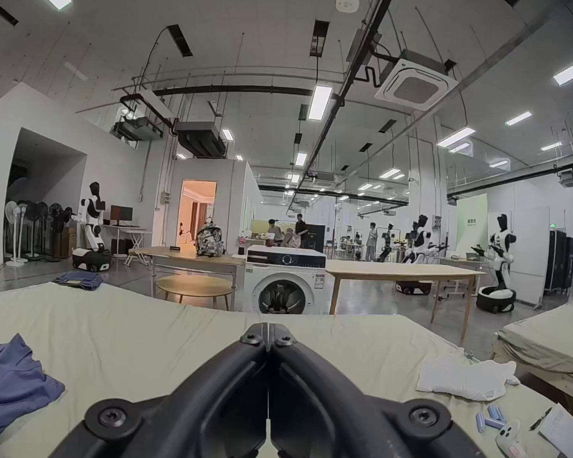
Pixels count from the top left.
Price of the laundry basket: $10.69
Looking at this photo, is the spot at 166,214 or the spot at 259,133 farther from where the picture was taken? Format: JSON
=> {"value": "spot at 259,133"}
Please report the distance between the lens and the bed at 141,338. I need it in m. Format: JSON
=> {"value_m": 0.61}
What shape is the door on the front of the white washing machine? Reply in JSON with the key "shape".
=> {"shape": "round"}
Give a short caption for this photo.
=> Gripper's view of a large robotics workspace
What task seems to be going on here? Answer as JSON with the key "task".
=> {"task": "a robot gripper working over a cloth-covered surface, possibly to handle fabric items"}
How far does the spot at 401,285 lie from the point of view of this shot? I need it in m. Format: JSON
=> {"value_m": 4.03}
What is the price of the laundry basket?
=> The laundry basket costs $10.69.
